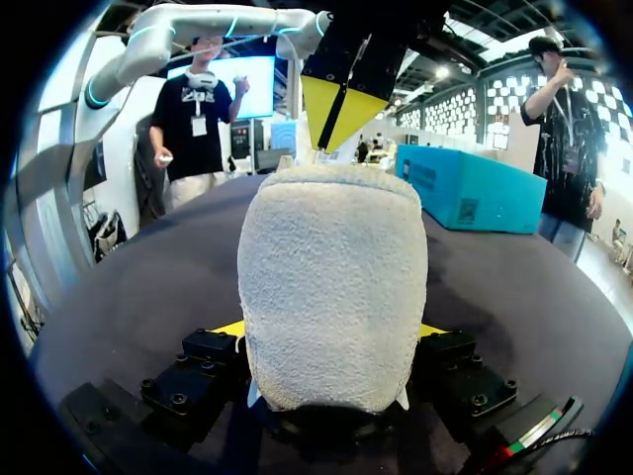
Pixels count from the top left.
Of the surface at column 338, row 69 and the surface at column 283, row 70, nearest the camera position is the surface at column 338, row 69.
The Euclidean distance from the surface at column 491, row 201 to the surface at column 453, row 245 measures 0.141 metres.
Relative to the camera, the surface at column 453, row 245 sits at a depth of 0.277 metres.
